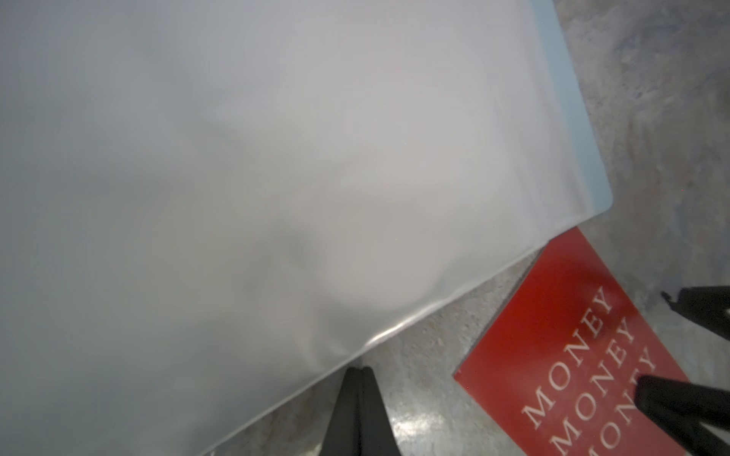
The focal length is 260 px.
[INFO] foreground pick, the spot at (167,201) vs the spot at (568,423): The spot at (167,201)
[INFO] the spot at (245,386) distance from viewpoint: 3.4 inches
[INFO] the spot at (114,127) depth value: 3.2 inches
